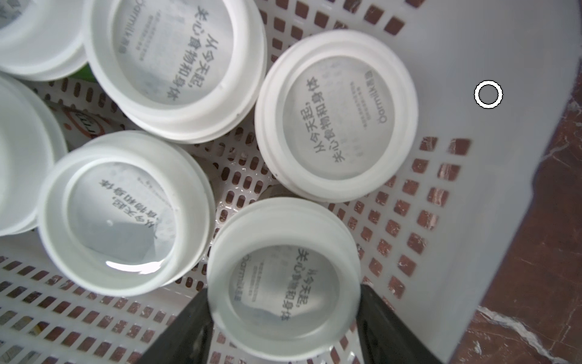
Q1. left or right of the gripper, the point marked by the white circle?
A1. right

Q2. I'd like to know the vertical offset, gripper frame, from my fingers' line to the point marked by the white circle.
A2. 8.0 centimetres up

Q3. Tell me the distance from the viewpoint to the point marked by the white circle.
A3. 7.8 centimetres

